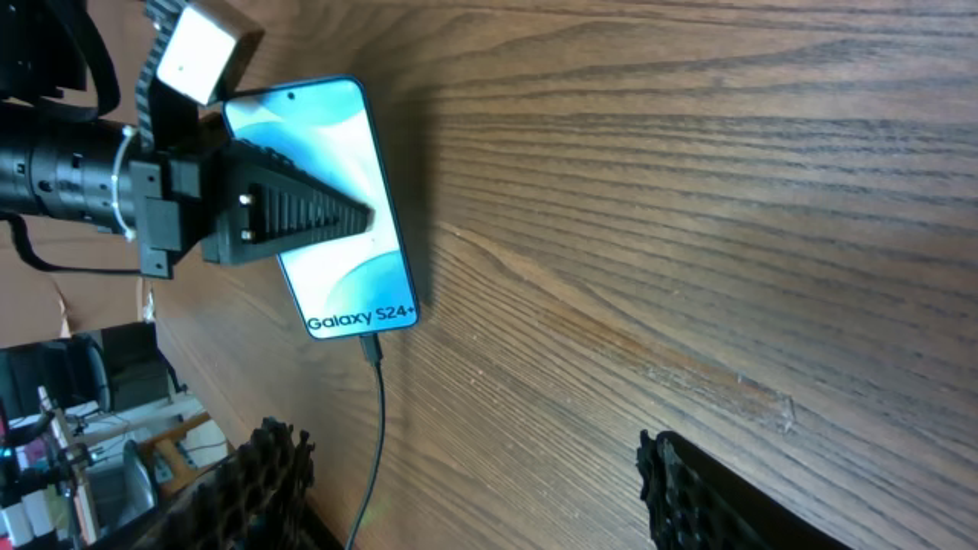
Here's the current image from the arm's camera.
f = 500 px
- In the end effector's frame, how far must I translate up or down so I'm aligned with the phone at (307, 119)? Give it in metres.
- The TCP, moving up or down in the end effector's frame to center on the phone at (307, 119), needs to go 0.036 m up.
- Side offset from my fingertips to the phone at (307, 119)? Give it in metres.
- Seen from the wrist camera, the phone at (307, 119) is offset from the fingertips by 0.094 m to the left.
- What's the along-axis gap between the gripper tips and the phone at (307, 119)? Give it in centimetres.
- Along the gripper's pointing direction, the phone at (307, 119) lies ahead of the fingertips by 19.7 cm.
